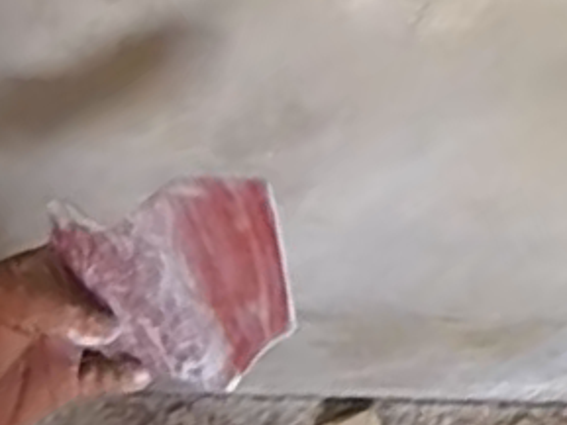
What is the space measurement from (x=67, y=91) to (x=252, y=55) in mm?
115

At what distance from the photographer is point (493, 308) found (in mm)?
1061

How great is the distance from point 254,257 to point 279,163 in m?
0.21

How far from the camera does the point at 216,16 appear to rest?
22.37 inches

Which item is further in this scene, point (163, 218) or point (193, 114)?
point (193, 114)

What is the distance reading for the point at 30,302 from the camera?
559 mm

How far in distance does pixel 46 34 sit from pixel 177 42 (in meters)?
0.07

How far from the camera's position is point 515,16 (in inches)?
22.15

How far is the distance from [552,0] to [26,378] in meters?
0.33

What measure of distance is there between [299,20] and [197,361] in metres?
0.18

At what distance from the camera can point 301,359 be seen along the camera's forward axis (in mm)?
1249

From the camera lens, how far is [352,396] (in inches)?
58.30

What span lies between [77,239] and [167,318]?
0.206ft

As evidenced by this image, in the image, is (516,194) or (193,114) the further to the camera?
(516,194)

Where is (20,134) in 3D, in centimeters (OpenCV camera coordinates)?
(-16.5, -4.9, 70.7)

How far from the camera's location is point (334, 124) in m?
0.68

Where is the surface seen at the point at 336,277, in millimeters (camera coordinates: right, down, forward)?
(46, 56, 969)

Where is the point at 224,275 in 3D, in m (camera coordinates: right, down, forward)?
(-0.028, 0.030, 0.539)

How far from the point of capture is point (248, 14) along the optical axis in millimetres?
568

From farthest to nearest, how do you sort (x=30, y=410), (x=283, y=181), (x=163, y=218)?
(x=283, y=181) > (x=30, y=410) > (x=163, y=218)

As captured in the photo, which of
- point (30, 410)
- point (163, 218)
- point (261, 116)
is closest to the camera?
point (163, 218)

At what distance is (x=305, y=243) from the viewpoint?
2.914 ft
